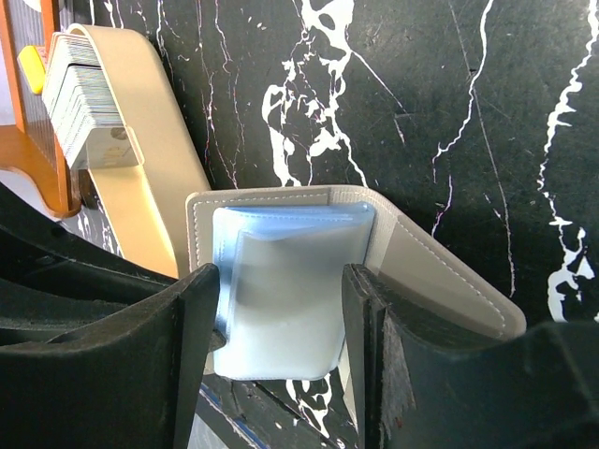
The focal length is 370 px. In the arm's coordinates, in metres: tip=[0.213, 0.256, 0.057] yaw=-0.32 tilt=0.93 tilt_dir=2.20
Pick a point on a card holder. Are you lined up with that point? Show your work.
Card holder: pixel (282, 257)
Where the gripper would land if lowered straight down: (280, 269)
Gap right in the image ≈ 0.004 m
Gap up in the image ≈ 0.008 m
Image right, in the arm's axes = (cos(yaw), sin(yaw)) = (cos(-0.32), sin(-0.32)) = (0.949, -0.315)
Image up, in the arm's axes = (-sin(yaw), cos(yaw)) = (0.315, 0.949)
Move = gap right × image right + gap up × image up = 0.004 × (0.949, -0.315) + 0.008 × (0.315, 0.949) = (0.006, 0.006) m
Goal = tip + move = (0.213, 0.256) + (0.006, 0.006) = (0.219, 0.262) m
Distance to move = √(0.006² + 0.006²) = 0.008 m
Lined up (within 0.02 m)? 0.008 < 0.02, so yes
